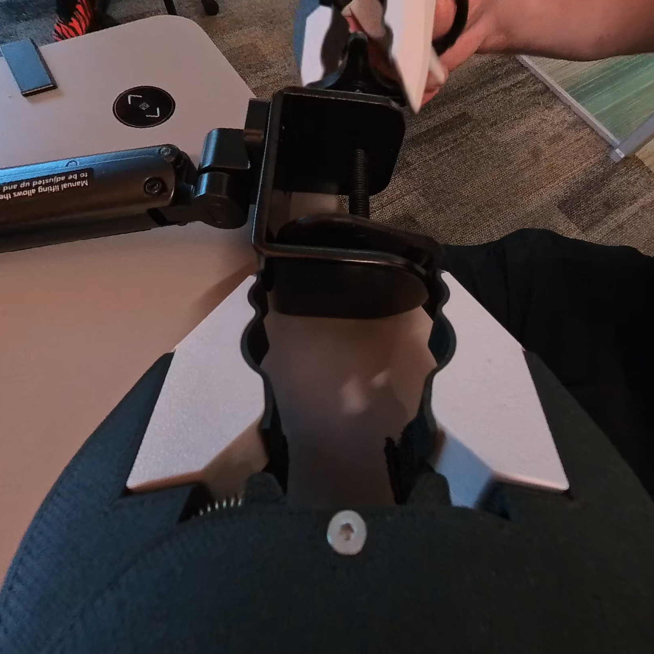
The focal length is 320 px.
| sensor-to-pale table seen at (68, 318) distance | 164 millimeters |
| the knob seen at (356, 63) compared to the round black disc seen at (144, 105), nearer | the knob |
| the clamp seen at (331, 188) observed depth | 178 millimeters |
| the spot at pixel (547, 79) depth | 1256 millimeters |
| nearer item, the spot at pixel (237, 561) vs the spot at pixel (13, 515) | the spot at pixel (237, 561) |
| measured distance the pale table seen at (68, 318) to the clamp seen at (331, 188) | 146 millimeters |
